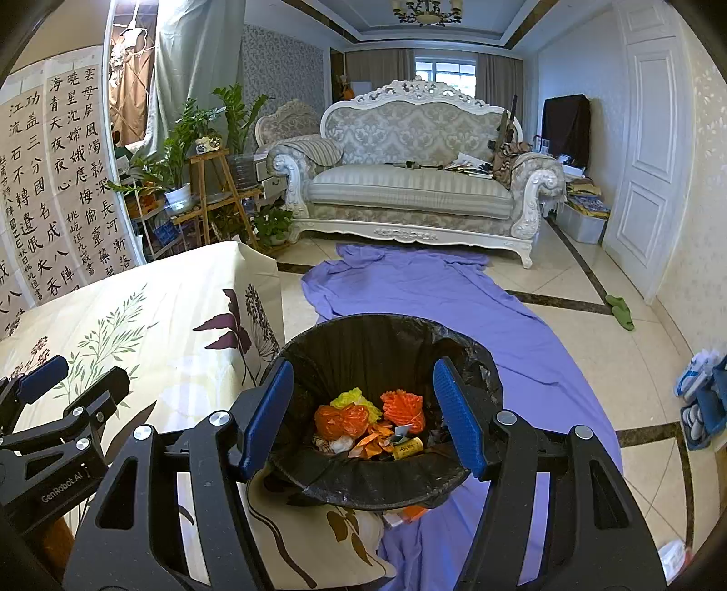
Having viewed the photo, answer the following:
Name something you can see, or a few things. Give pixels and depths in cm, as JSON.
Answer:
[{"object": "bin", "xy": [318, 482], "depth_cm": 21.5}, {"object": "purple sheet", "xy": [455, 295], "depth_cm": 134.7}]

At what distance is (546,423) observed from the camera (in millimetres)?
735

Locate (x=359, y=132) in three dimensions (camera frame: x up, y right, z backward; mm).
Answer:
(1294, -45, -1982)

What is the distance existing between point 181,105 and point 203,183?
2.057ft

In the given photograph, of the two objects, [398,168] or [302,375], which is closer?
[302,375]

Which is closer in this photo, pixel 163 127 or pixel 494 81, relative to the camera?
pixel 163 127

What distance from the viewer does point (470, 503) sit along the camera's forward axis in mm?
559

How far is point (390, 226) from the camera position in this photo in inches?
66.61

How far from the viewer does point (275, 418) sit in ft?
0.287

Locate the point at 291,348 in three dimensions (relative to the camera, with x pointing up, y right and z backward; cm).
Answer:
(-7.3, -9.7, -36.0)

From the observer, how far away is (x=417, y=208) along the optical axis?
5.146ft

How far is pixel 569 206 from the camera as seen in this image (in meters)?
1.940

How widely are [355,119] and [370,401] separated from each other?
2215 mm

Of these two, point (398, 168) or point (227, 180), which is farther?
point (398, 168)

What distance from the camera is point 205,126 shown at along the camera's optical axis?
1144mm

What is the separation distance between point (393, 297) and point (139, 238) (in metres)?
1.321

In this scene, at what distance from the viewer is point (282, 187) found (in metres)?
2.727

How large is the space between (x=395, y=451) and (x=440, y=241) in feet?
4.859
